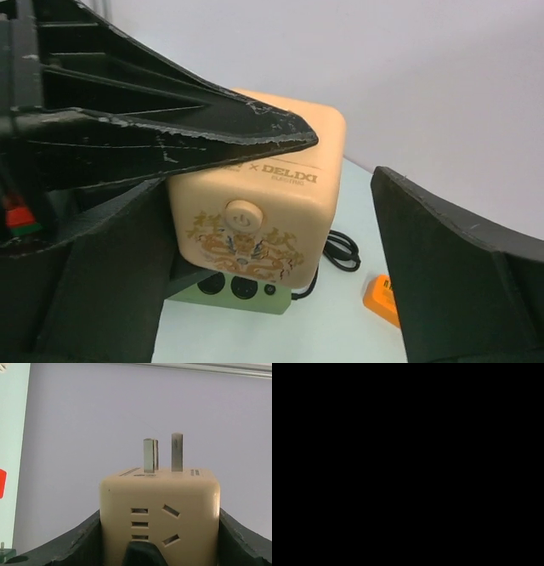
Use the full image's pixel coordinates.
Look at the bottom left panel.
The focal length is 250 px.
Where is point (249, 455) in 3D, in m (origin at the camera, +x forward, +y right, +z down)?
(0.736, 0.349, -0.029)

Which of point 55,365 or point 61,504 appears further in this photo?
point 55,365

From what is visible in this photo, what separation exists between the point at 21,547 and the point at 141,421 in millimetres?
512

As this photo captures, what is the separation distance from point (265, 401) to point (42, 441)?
0.70m

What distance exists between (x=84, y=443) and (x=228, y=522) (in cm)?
70.1

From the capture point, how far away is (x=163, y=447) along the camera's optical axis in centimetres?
76.2

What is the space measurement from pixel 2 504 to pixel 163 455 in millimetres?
446

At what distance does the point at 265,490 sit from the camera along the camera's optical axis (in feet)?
2.35

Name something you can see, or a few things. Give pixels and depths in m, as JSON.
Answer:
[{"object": "beige cube plug adapter", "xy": [160, 527], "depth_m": 0.107}]

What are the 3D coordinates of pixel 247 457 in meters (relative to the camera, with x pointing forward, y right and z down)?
(0.735, 0.343, -0.024)

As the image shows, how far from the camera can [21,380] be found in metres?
0.71

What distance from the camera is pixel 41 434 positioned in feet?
2.54

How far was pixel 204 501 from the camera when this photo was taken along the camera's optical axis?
0.10 meters

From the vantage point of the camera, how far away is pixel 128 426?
0.78 meters

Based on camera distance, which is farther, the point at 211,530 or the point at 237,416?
the point at 237,416

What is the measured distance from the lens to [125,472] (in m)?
0.13

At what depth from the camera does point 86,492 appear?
75.4 cm

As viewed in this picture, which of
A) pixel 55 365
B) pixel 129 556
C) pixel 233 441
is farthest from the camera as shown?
pixel 55 365
